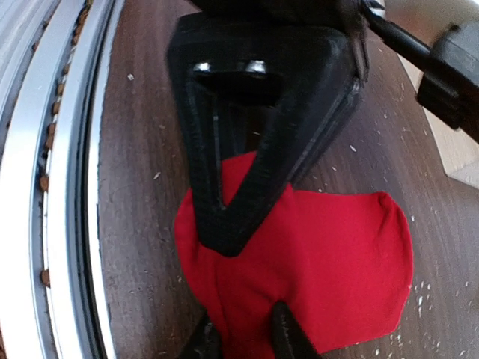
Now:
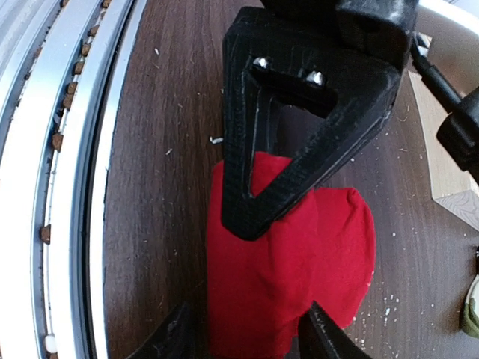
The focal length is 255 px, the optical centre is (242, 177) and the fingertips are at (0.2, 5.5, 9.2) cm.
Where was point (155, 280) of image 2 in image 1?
[162, 311]
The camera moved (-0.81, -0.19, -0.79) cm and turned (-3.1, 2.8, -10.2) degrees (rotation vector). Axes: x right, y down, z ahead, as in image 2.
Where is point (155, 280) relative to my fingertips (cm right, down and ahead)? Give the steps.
Match in image 1: (162, 311)
Lens distortion: too large to triangulate
Estimated depth ≈ 9.9 cm
Right of the camera ≈ -3.8 cm
Down from the camera ≈ 4.4 cm
From the fingertips = (right, down, depth) - fingertips = (-3.8, 4.4, 9.9) - (0.2, 5.5, 9.2) = (-4.0, -1.1, 0.7) cm
Between the fingers? maybe
